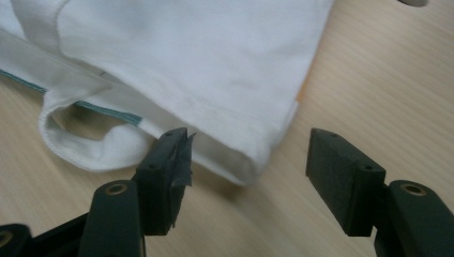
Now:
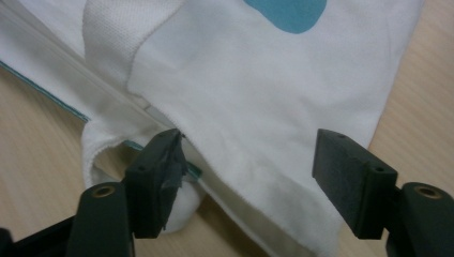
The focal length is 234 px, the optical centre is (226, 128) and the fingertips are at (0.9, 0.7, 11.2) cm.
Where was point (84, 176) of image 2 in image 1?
[40, 131]
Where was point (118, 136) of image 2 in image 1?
[68, 98]
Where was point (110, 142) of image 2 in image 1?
[61, 104]
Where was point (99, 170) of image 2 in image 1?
[54, 127]
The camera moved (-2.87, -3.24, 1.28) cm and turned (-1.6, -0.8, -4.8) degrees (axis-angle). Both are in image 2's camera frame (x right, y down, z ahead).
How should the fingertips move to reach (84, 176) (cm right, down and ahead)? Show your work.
In image 1: (40, 131)
Lens distortion: small
Corrected for the turn = (40, 131) rotated by (1.6, 0.8, 4.8) degrees = (46, 109)
Parallax in y = 109 - 176 = -67 px
Pixels from centre = 109 - 128 = -19 px
Depth = (focal length · move down - pixels from centre · move ahead) / parallax = (234 · (-3.24) - (-19) · 1.28) / (-67) = (-758.16 - (-24.32)) / (-67) = -733.84 / (-67) = 11.0 cm
Right of the camera = (x - centre x) · depth / focal length = (84 - 226) · 11.0 / 234 = -6.7 cm
Down from the camera = (y - centre y) · depth / focal length = (176 - 128) · 11.0 / 234 = 2.3 cm
From the fingertips = (right, down, depth) - fingertips = (-6.7, 2.3, 11.0) - (0.9, 0.7, 11.2) = (-7.6, 1.6, -0.2) cm
If I closed now, would that point be between the fingertips? no
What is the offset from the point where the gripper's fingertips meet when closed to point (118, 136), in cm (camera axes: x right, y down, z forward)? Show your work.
In image 1: (68, 98)
Lens distortion: small
Corrected for the turn = (68, 98) rotated by (1.6, 0.8, 4.8) degrees = (75, 79)
Parallax in y = 79 - 136 = -57 px
Pixels from centre = 79 - 128 = -49 px
Depth = (focal length · move down - pixels from centre · move ahead) / parallax = (234 · (-3.24) - (-49) · 1.28) / (-57) = (-758.16 - (-62.72)) / (-57) = -695.44 / (-57) = 12.2 cm
Right of the camera = (x - centre x) · depth / focal length = (118 - 226) · 12.2 / 234 = -5.6 cm
Down from the camera = (y - centre y) · depth / focal length = (136 - 128) · 12.2 / 234 = 0.4 cm
From the fingertips = (right, down, depth) - fingertips = (-5.6, 0.4, 12.2) - (0.9, 0.7, 11.2) = (-6.5, -0.3, 1.0) cm
If I closed now, would that point be between the fingertips? no
